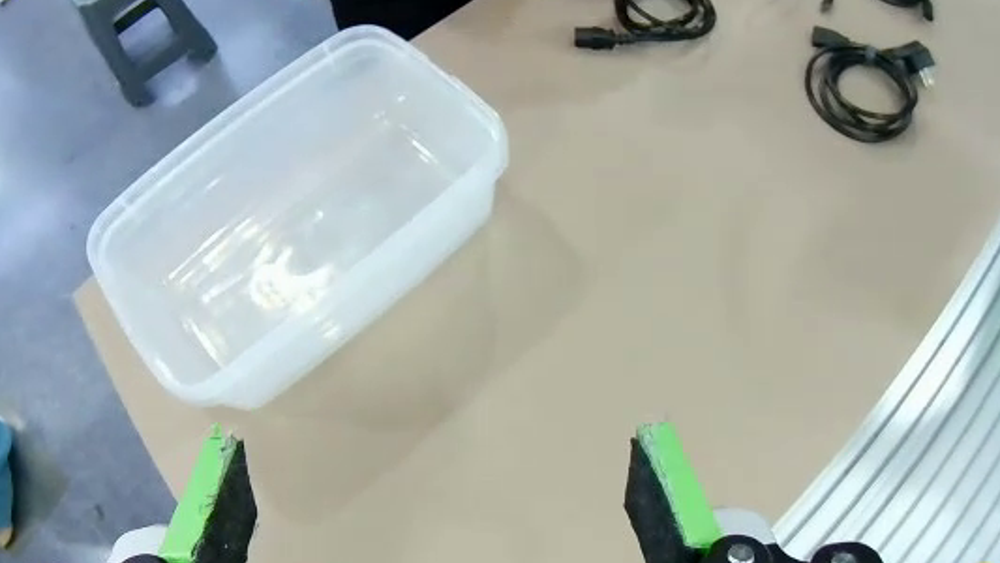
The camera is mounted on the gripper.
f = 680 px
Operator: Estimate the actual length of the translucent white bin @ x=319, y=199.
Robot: Around 0.330m.
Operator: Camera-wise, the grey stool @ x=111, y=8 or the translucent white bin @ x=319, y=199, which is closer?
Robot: The translucent white bin.
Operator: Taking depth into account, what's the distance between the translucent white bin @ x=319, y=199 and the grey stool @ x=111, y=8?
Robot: Around 1.500m.
